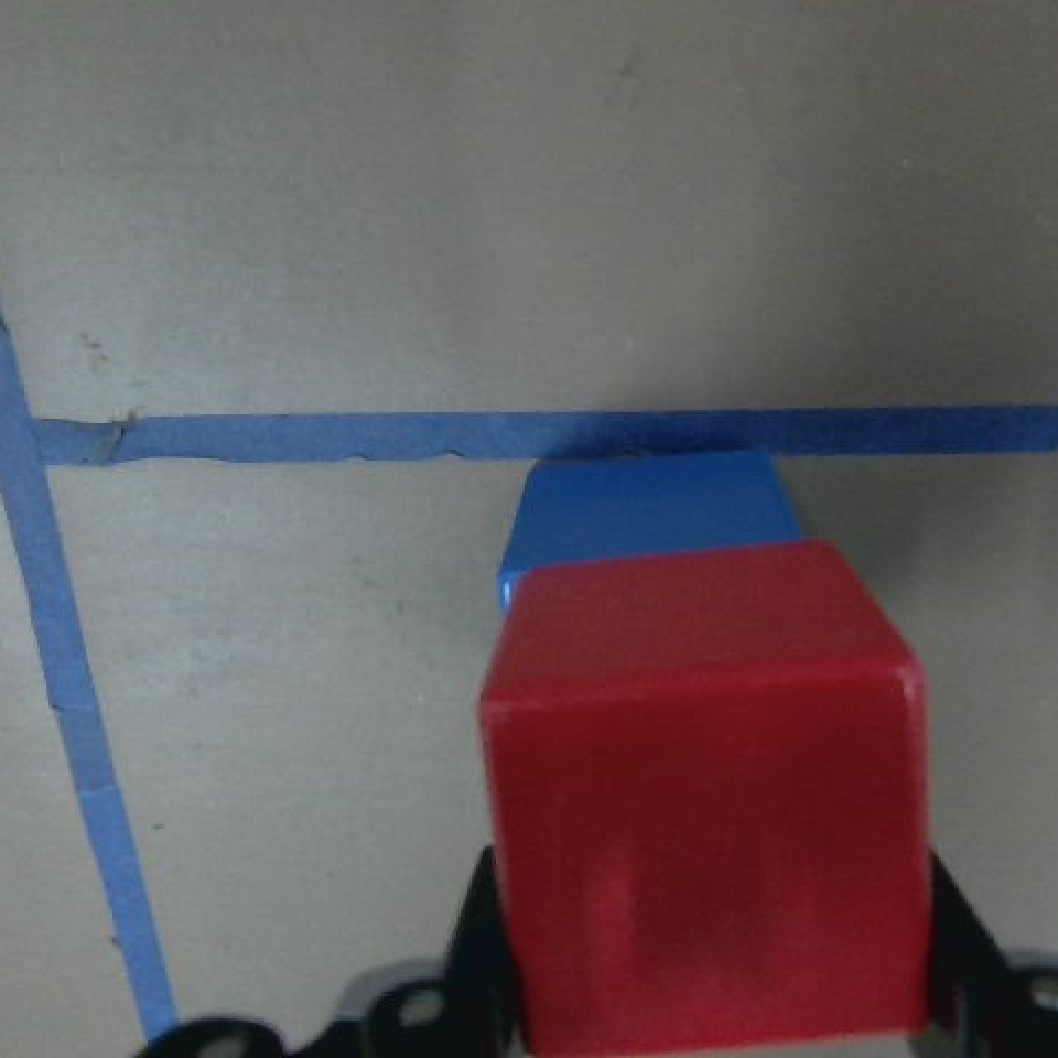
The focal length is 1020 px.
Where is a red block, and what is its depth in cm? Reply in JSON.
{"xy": [702, 803], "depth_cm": 12.1}
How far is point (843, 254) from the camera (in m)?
0.190
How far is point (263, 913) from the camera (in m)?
0.252
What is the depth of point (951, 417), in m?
0.202
